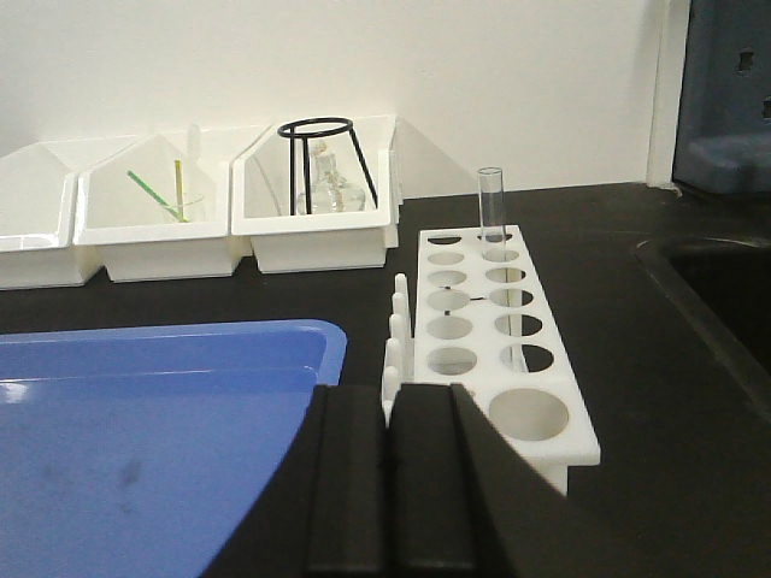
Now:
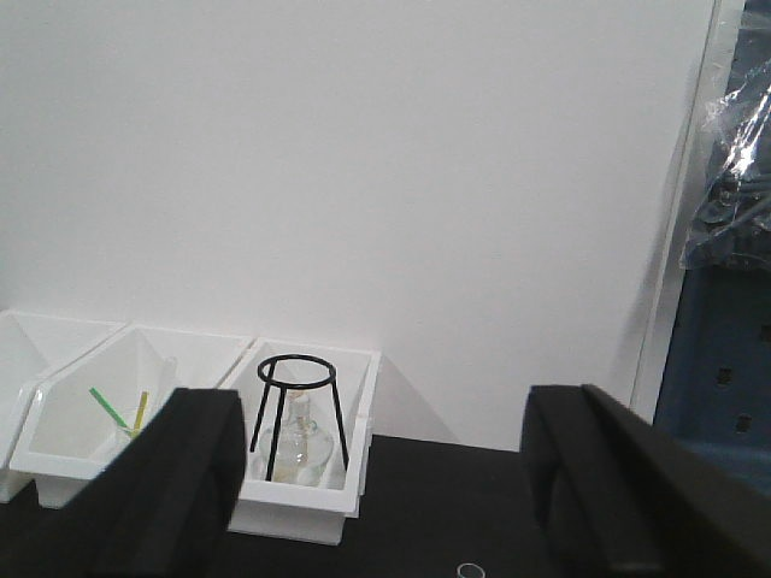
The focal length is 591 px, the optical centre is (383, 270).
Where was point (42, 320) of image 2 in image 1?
[70, 144]
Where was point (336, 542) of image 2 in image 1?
[381, 264]
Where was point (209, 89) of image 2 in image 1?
out of view
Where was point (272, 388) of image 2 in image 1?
[296, 142]
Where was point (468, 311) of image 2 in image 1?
[475, 50]
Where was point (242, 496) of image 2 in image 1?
[288, 231]
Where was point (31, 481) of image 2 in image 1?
[100, 267]
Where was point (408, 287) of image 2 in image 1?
[412, 36]
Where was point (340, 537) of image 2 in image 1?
[384, 261]
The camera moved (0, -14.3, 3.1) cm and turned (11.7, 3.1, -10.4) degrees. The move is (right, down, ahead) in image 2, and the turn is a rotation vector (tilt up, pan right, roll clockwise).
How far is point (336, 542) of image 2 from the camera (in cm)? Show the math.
Same point in image 1: (381, 264)
Lens distortion: small
Corrected for the turn = (381, 264) rotated by (-11.7, -3.1, 10.4) degrees = (339, 382)
Disparity in y = 382 - 542 = -160 px
Pixels from centre = 382 - 270 = 112 px
Depth = (focal length * move down - pixels from centre * move ahead) / disparity = (591 * (-14.3) - 112 * 3.1) / (-160) = (-8451.3 - 347.2) / (-160) = -8798.5 / (-160) = 55.0 cm
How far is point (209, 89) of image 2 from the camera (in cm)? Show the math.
Same point in image 1: out of view, so can't triangulate
Estimated depth: about 67.6 cm
